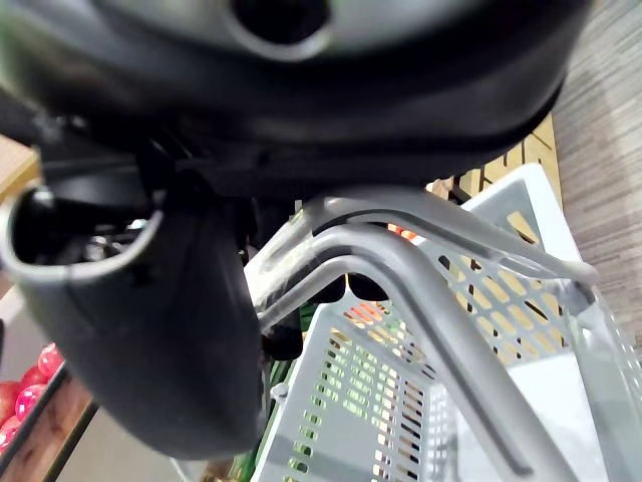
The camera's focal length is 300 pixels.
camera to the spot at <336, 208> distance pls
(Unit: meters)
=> Approx. 0.070 meters
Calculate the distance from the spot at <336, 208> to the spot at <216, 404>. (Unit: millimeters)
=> Approx. 48 millimeters
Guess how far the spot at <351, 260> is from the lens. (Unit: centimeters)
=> Approx. 7.3 centimeters
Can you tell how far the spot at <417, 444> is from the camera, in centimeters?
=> Approx. 33.6 centimeters
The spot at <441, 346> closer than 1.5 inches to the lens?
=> Nope
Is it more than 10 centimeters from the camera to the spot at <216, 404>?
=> Nope
